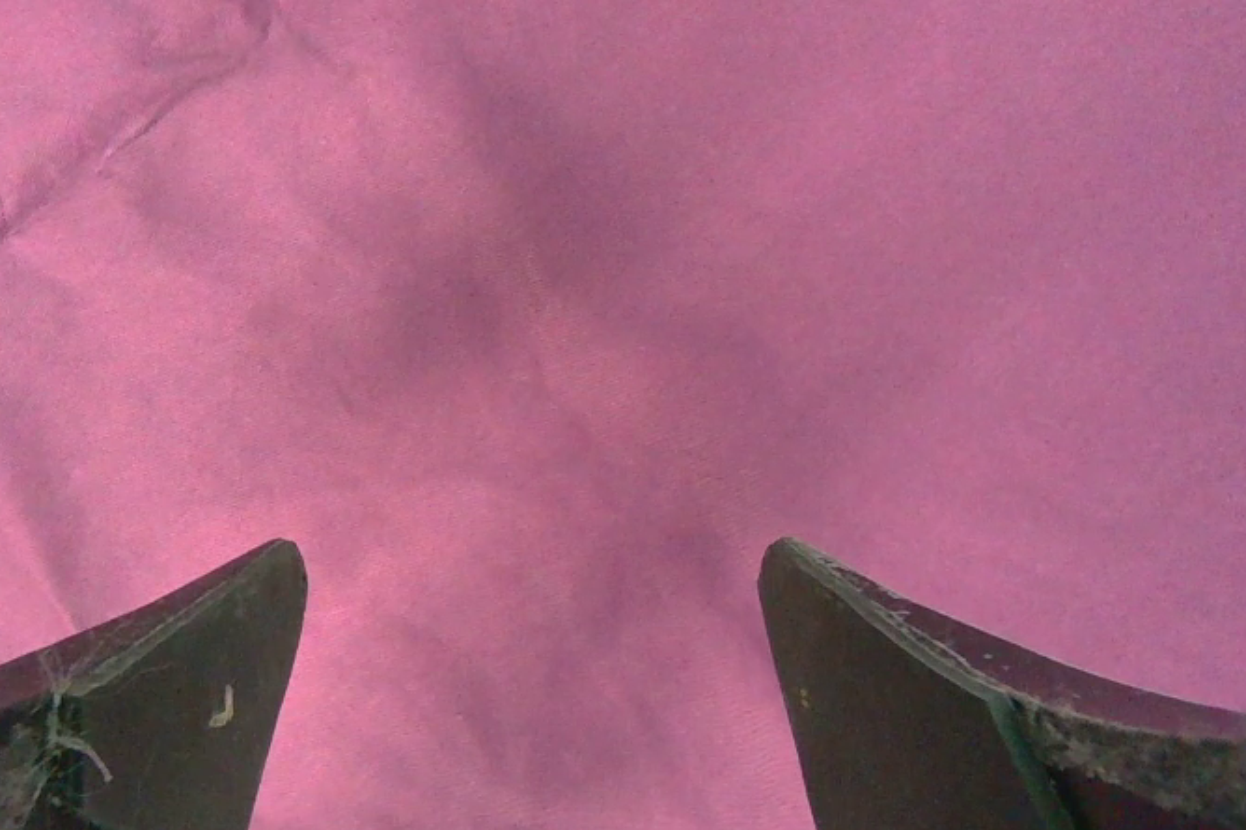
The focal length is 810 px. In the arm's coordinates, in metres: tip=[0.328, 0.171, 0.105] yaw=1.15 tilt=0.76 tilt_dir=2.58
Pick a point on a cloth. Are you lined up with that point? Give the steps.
Cloth: at (530, 299)
Spot straight below the gripper: (492, 478)
Error right in the picture ~ 0.011 m
Error up in the picture ~ 0.053 m
Picture right, in the arm's axes = (cos(yaw), sin(yaw)) = (cos(1.15), sin(1.15)) = (0.408, 0.913)
Picture up, in the arm's axes = (-sin(yaw), cos(yaw)) = (-0.913, 0.408)
Move = error right * picture right + error up * picture up = 0.011 * (0.408, 0.913) + 0.053 * (-0.913, 0.408) = (-0.044, 0.032) m
Goal = tip + move = (0.328, 0.171) + (-0.044, 0.032) = (0.284, 0.203) m
Length of the move = sqrt((-0.044)**2 + 0.032**2) = 0.054 m
Lined up (within 0.02 m)? 0.054 >= 0.02, so no
